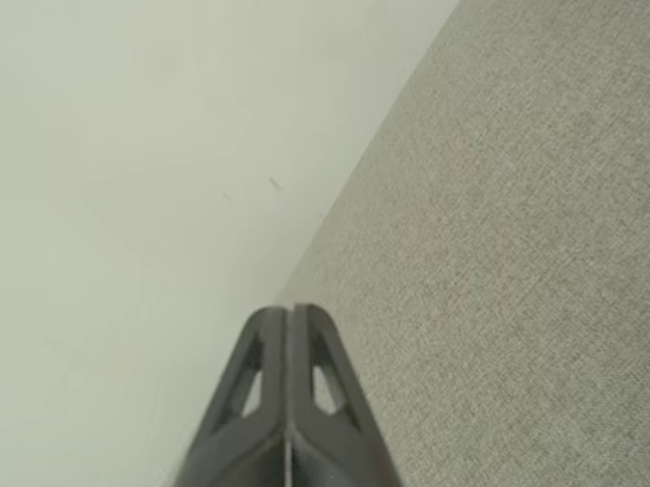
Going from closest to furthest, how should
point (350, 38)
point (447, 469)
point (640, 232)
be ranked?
point (640, 232), point (447, 469), point (350, 38)

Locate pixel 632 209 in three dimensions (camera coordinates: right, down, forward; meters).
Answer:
(0.100, -0.011, 0.225)

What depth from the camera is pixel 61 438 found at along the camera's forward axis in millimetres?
757

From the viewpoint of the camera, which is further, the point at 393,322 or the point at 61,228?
the point at 61,228

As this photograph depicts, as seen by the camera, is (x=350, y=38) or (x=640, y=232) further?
(x=350, y=38)

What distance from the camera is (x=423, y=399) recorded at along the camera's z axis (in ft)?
0.927

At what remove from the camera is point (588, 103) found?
0.897 feet

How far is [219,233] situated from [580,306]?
19.10 inches

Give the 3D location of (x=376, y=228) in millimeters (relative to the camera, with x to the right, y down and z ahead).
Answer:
(31, -9, 414)

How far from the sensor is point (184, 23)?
592 mm

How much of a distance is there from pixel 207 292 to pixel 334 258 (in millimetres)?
277

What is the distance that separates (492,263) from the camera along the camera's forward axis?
284mm

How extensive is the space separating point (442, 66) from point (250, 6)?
0.225 metres

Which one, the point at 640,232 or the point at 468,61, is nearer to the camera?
the point at 640,232

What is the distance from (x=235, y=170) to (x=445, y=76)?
10.83 inches

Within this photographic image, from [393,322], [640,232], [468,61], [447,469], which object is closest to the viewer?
[640,232]

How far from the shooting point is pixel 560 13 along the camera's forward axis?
0.329 meters

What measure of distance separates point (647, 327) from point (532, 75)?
6.42 inches

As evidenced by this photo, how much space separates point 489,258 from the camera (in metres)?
0.288

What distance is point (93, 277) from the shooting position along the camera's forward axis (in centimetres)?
67.9

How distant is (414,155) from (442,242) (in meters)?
0.099

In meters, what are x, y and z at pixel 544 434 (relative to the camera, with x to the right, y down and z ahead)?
(0.070, 0.061, 0.216)

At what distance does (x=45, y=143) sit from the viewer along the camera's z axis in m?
0.621
